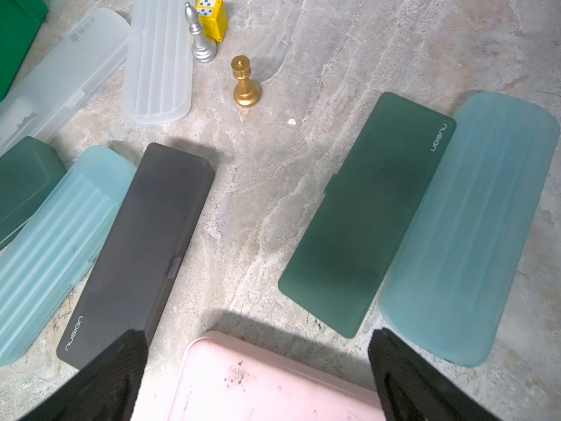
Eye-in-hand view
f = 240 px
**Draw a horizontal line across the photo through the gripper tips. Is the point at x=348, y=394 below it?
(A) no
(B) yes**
(B) yes

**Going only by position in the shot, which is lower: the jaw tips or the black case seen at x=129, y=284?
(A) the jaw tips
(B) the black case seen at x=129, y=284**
(A) the jaw tips

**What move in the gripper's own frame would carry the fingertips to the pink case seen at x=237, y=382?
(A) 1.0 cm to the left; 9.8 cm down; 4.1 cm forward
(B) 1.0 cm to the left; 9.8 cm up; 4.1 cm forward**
(A) 1.0 cm to the left; 9.8 cm down; 4.1 cm forward

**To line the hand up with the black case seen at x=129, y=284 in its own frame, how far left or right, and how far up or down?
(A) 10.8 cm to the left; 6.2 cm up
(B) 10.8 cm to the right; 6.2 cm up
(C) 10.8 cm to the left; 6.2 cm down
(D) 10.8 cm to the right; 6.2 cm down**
(C) 10.8 cm to the left; 6.2 cm down

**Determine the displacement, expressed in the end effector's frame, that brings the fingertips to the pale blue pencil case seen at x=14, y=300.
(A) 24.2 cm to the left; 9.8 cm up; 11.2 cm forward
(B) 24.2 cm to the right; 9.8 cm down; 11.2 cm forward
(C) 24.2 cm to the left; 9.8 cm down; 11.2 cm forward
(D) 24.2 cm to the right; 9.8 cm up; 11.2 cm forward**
(C) 24.2 cm to the left; 9.8 cm down; 11.2 cm forward

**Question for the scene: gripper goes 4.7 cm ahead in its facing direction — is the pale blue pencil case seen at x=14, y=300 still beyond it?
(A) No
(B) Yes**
(B) Yes

